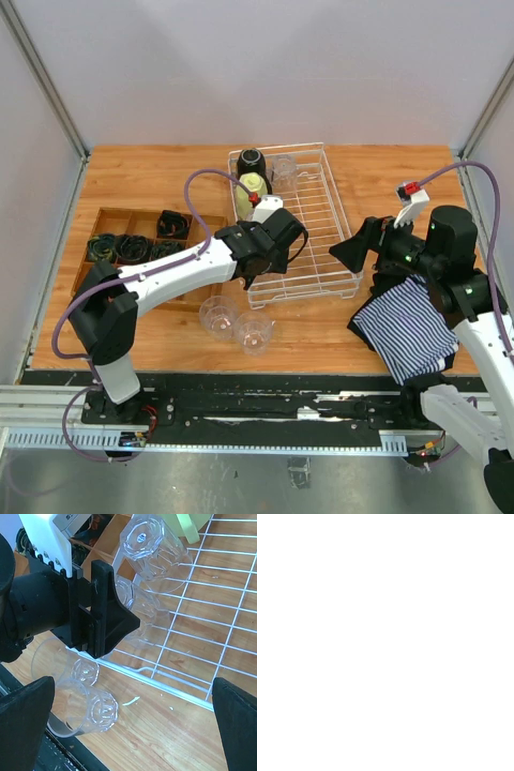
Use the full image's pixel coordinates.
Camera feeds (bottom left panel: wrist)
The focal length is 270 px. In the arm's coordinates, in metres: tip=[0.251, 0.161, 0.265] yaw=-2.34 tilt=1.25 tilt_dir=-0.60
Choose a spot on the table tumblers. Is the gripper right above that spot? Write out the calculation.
Table tumblers: at (91, 713)
Where the gripper would land: (222, 719)
Gap right in the picture ~ -0.193 m
Gap up in the picture ~ 0.014 m
Picture right, in the arm's axes = (cos(yaw), sin(yaw)) = (cos(-2.34), sin(-2.34)) = (-0.696, -0.718)
Picture up, in the arm's axes = (-sin(yaw), cos(yaw)) = (0.718, -0.696)
Move = gap right * picture right + gap up * picture up = -0.193 * (-0.696, -0.718) + 0.014 * (0.718, -0.696) = (0.144, 0.129) m
New position = tip + move = (0.251, 0.161) + (0.144, 0.129) = (0.395, 0.290) m
Distance to move = sqrt(0.144**2 + 0.129**2) = 0.193 m
Lined up (within 0.02 m)? 0.193 >= 0.02, so no
